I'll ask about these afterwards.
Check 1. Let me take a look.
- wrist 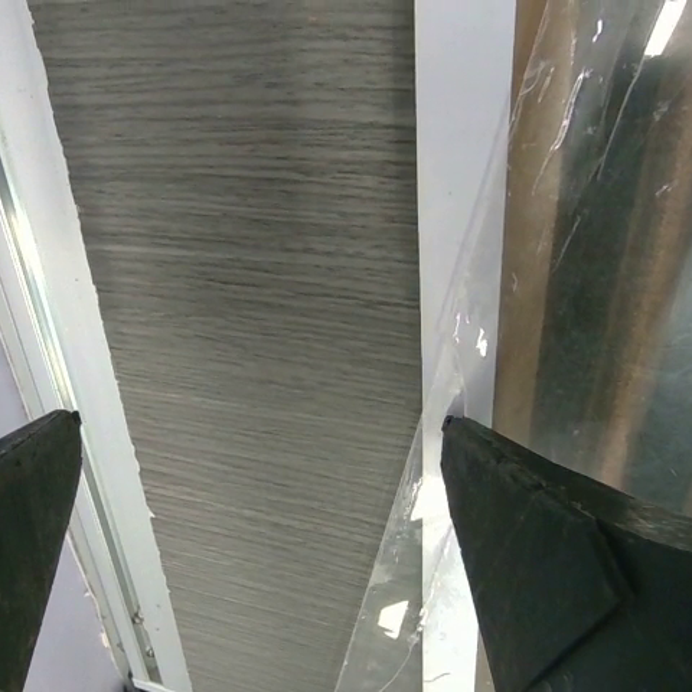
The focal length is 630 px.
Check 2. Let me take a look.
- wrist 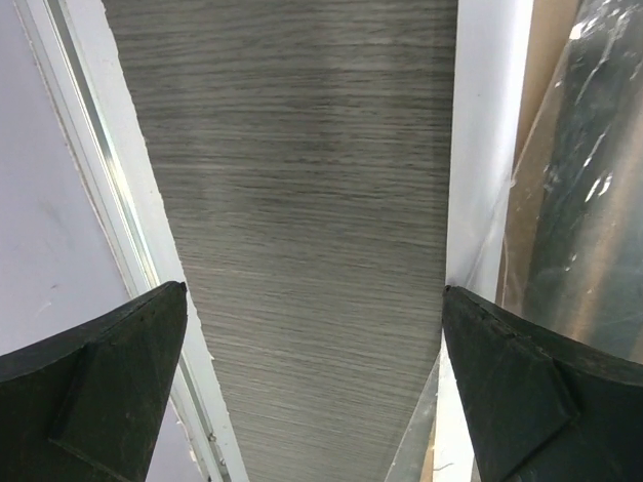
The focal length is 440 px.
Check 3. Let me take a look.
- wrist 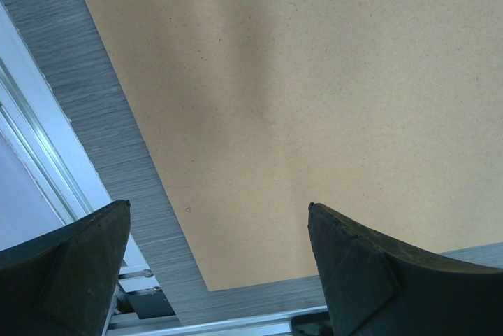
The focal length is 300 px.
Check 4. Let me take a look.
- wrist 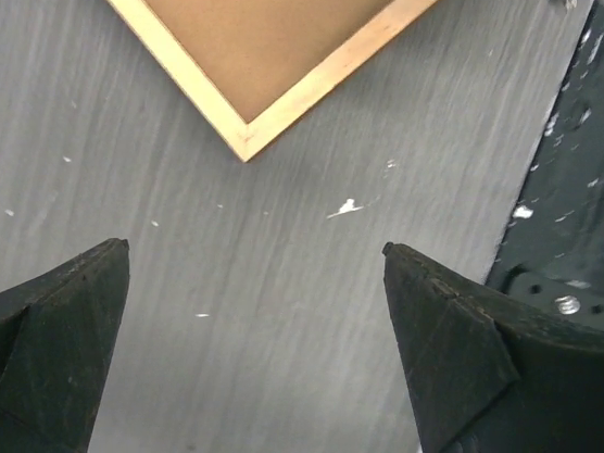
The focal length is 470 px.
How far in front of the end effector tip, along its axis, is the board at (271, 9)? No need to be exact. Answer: 0.19 m
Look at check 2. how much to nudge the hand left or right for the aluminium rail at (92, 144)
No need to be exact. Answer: 0.10 m left
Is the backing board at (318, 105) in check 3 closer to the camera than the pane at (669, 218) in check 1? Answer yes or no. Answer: no
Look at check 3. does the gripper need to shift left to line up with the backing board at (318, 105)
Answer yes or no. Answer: no
